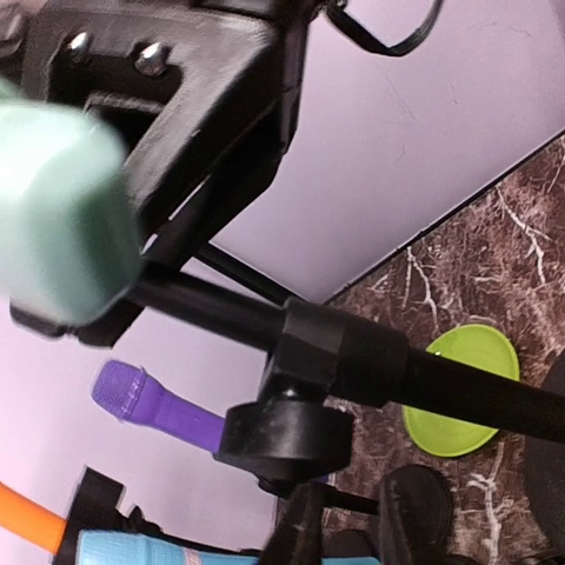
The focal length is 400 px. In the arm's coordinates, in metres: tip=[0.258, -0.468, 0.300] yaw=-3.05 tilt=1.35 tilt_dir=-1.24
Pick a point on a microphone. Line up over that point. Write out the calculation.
Microphone: pixel (101, 547)
Where the gripper would land: (351, 497)
Gap right in the image ≈ -0.170 m
Gap up in the image ≈ -0.011 m
Image right, in the arm's axes = (cos(yaw), sin(yaw)) = (cos(-3.05), sin(-3.05)) = (-0.996, -0.091)
Image up, in the arm's axes = (-sin(yaw), cos(yaw)) = (0.091, -0.996)
Move = gap right × image right + gap up × image up = -0.170 × (-0.996, -0.091) + (-0.011) × (0.091, -0.996) = (0.168, 0.026) m
Target = tip + move = (0.258, -0.468) + (0.168, 0.026) = (0.426, -0.442) m
Distance to move = √(0.168² + 0.026²) = 0.170 m
Already lined up (within 0.02 m)? 0.170 ≥ 0.02, so no
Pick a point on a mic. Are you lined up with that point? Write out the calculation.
Mic: pixel (125, 391)
Where the gripper would land: (351, 497)
Gap right in the image ≈ -0.217 m
Gap up in the image ≈ 0.112 m
Image right, in the arm's axes = (cos(yaw), sin(yaw)) = (cos(-3.05), sin(-3.05)) = (-0.996, -0.091)
Image up, in the arm's axes = (-sin(yaw), cos(yaw)) = (0.091, -0.996)
Move = gap right × image right + gap up × image up = -0.217 × (-0.996, -0.091) + 0.112 × (0.091, -0.996) = (0.226, -0.092) m
Target = tip + move = (0.258, -0.468) + (0.226, -0.092) = (0.484, -0.560) m
Distance to move = √(0.226² + (-0.092)²) = 0.244 m
Lined up (within 0.02 m)? 0.244 ≥ 0.02, so no
